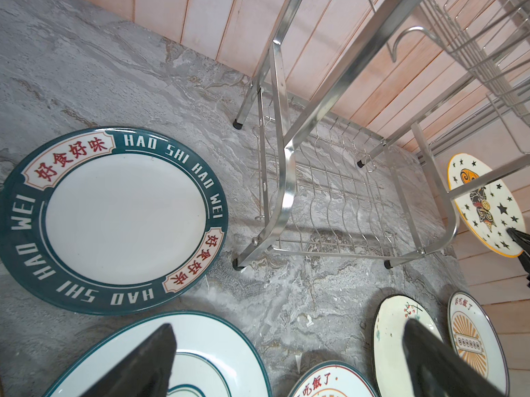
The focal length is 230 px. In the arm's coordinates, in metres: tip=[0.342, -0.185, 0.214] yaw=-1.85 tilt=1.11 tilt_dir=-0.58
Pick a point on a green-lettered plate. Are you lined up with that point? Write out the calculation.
Green-lettered plate: at (109, 219)
Spot straight below the gripper: (195, 344)
Error right in the picture ≈ -0.109 m
Error up in the picture ≈ 0.106 m
Picture right, in the arm's axes = (cos(yaw), sin(yaw)) = (cos(-1.85), sin(-1.85)) = (-0.276, -0.961)
Picture up, in the arm's axes = (-sin(yaw), cos(yaw)) = (0.961, -0.276)
Move = error right · picture right + error up · picture up = -0.109 · (-0.276, -0.961) + 0.106 · (0.961, -0.276) = (0.132, 0.075) m
New position = tip + move = (0.342, -0.185) + (0.132, 0.075) = (0.474, -0.110) m
Distance to move = √(0.132² + 0.075²) = 0.152 m
Lined up (within 0.02 m)? 0.152 ≥ 0.02, so no
